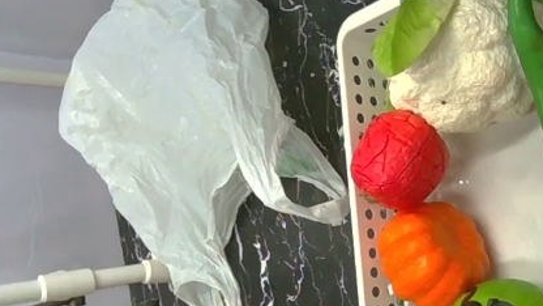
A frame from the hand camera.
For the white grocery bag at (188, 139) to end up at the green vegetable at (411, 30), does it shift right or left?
right
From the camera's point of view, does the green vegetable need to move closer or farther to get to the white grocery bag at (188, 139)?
farther
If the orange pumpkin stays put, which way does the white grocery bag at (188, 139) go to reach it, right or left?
right
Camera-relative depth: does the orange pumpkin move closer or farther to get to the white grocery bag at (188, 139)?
farther
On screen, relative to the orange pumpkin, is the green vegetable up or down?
up
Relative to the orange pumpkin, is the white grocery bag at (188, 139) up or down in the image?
up
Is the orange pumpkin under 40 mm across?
no
